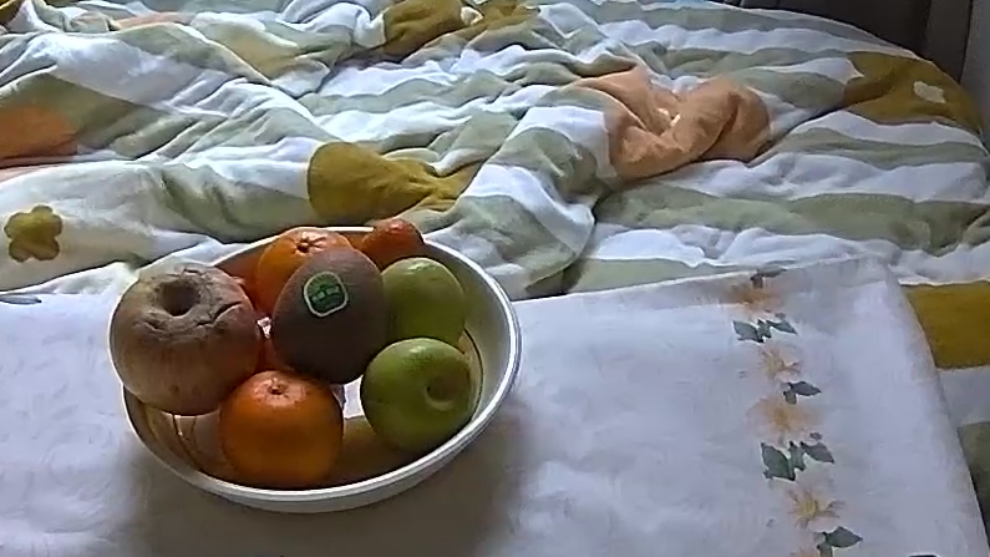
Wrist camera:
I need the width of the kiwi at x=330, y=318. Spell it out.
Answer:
five centimetres
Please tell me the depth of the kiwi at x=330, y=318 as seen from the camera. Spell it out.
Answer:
forty-one centimetres
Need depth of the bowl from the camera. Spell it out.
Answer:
forty-one centimetres
